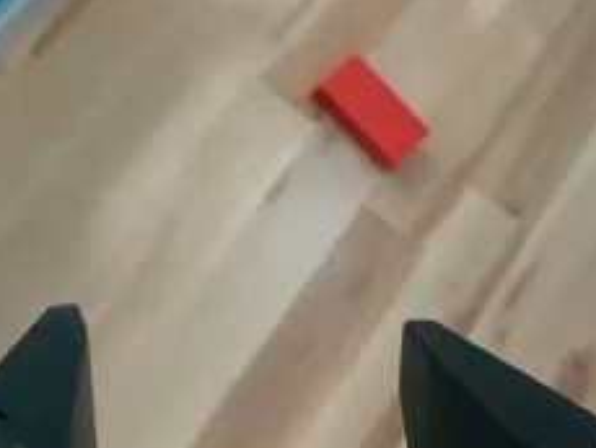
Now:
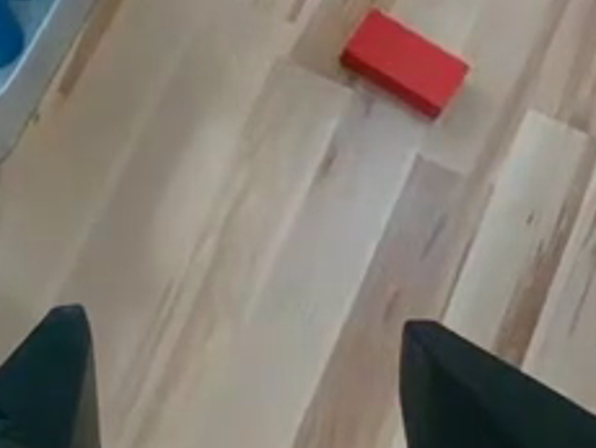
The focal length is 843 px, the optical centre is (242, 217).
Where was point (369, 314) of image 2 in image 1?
[285, 344]
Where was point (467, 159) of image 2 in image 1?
[407, 217]
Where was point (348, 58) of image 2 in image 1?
[320, 94]
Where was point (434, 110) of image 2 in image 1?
[388, 163]
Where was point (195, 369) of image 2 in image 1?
[105, 362]
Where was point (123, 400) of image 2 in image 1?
hidden
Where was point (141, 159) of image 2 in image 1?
[97, 140]
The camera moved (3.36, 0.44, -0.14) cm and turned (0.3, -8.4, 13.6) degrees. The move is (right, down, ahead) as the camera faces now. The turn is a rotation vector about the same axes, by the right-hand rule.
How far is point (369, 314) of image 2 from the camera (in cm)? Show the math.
In image 1: (285, 344)
Lens distortion: small
Without the rotation = (285, 344) rotated by (-0.3, 8.4, -13.6) degrees = (440, 322)
Shift in x = 440 - 369 = 71 px
Pixels from centre = 440 - 242 = 198 px
Depth = (focal length · move right - pixels from centre · move ahead) / shift = (843 · 3.36 - 198 · (-0.14)) / 71 = (2832.48 - (-27.72)) / 71 = 2860.2 / 71 = 40.3 cm
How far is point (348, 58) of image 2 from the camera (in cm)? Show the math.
In image 1: (320, 94)
Lens distortion: small
Without the rotation = (320, 94) rotated by (-0.3, 8.4, -13.6) degrees = (414, 66)
Shift in x = 414 - 348 = 66 px
Pixels from centre = 414 - 242 = 172 px
Depth = (focal length · move right - pixels from centre · move ahead) / shift = (843 · 3.36 - 172 · (-0.14)) / 66 = (2832.48 - (-24.08)) / 66 = 2856.56 / 66 = 43.3 cm
